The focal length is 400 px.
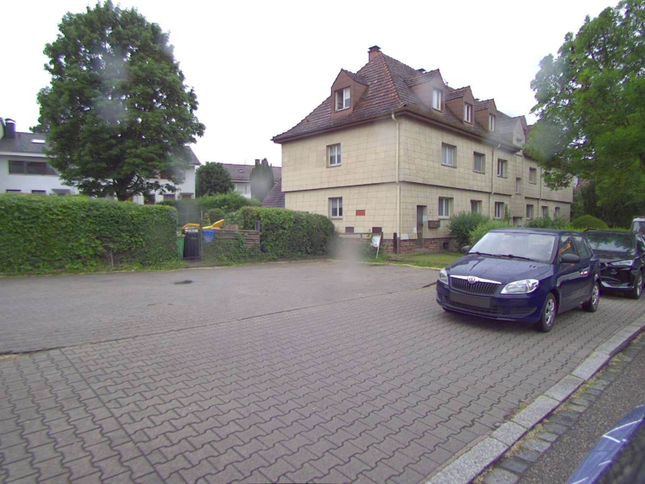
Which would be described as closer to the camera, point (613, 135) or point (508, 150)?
point (613, 135)

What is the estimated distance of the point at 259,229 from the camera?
1564cm

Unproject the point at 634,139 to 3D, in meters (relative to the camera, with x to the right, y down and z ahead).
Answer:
(8.91, -2.83, 12.10)

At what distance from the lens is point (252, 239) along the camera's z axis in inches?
606

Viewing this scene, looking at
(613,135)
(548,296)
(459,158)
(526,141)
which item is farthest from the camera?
(459,158)

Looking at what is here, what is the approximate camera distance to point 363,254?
17988mm

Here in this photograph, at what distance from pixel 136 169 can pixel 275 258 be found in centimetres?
1445

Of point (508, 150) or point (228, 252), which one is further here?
point (508, 150)

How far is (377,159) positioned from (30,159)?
1378 inches

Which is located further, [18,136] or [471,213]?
[18,136]

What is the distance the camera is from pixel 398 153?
17918 millimetres

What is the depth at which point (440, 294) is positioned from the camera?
6.65 meters

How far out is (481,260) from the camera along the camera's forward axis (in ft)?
20.9

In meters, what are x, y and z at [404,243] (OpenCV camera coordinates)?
(3.70, 0.04, 18.38)

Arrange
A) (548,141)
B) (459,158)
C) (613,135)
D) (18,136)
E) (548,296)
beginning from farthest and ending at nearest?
(18,136), (459,158), (548,141), (613,135), (548,296)

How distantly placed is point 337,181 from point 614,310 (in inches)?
556

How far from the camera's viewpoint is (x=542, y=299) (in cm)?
578

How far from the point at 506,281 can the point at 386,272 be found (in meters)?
7.03

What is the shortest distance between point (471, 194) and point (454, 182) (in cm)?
259

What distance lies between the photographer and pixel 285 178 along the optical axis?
2329 centimetres

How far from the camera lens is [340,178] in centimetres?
2040

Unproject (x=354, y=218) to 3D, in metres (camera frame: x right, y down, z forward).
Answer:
(1.57, -1.11, 20.03)

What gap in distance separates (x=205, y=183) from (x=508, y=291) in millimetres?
48864
